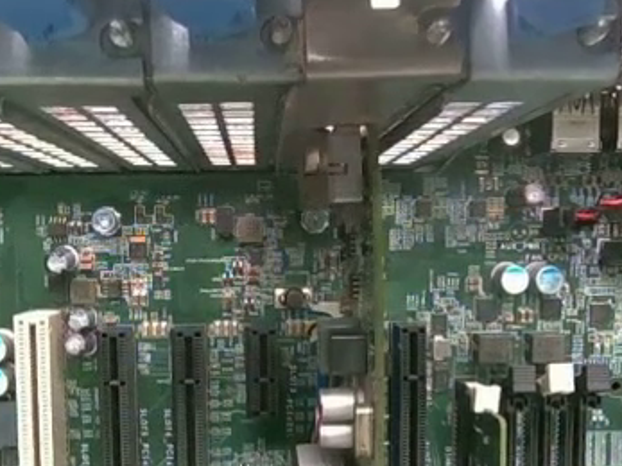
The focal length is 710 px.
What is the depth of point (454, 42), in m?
0.09
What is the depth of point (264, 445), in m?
0.20
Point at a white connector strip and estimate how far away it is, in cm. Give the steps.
Pixel: (40, 330)
Edges: (21, 461), (67, 460)
Size in the image = sqrt((67 - 21)**2 + (461 - 460)**2) = 46 px
Real size ~ 1.2 cm
Distance = focal length * real size / size in the image = 710 * 1.2 / 46 = 18.5 cm
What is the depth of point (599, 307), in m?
0.20
